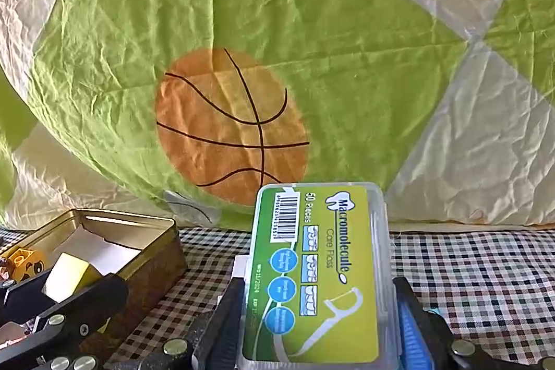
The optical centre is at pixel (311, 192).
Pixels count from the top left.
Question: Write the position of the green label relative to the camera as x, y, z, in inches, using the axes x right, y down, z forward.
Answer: (-0.1, 1.2, 3.9)

